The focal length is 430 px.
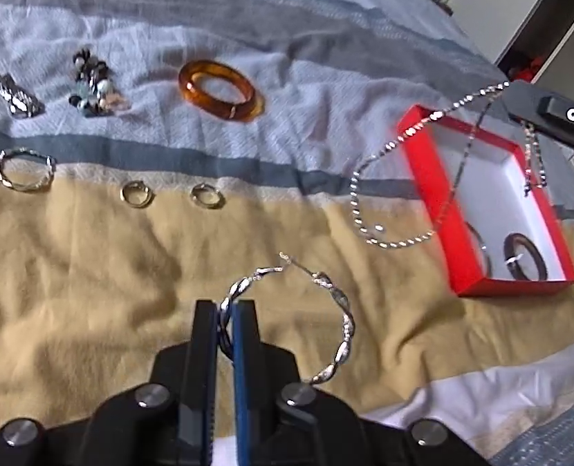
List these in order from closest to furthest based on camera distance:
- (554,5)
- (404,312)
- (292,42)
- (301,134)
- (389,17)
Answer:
(404,312), (301,134), (292,42), (389,17), (554,5)

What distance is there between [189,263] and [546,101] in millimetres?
211

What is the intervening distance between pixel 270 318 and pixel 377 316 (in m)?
0.09

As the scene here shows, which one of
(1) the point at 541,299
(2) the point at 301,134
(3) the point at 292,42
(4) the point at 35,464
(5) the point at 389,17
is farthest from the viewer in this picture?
(5) the point at 389,17

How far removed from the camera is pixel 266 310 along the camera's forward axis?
25.2cm

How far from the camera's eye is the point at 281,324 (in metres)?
0.25

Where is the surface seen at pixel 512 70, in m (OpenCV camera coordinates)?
(1.042, -0.696, 1.625)

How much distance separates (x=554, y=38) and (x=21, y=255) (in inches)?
81.95

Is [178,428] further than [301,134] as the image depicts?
No

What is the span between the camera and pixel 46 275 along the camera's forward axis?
19.8 centimetres

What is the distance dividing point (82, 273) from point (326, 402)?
17.3 centimetres

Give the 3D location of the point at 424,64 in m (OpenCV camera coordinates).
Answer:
(0.233, -0.269, 0.634)

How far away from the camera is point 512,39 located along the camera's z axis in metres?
1.47

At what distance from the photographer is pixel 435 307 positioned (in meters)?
0.32

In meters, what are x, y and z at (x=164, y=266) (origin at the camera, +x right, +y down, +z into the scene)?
(-0.070, 0.020, 0.236)

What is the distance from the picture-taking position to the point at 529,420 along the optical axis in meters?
0.29

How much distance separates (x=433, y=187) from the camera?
15.29 inches

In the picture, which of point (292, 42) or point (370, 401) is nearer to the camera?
point (370, 401)

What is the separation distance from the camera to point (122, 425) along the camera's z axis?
0.07m

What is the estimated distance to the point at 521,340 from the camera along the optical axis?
1.177ft

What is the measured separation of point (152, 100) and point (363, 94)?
10.11 inches

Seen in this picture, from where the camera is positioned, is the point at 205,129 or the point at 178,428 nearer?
the point at 178,428

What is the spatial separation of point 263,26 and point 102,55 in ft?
0.75
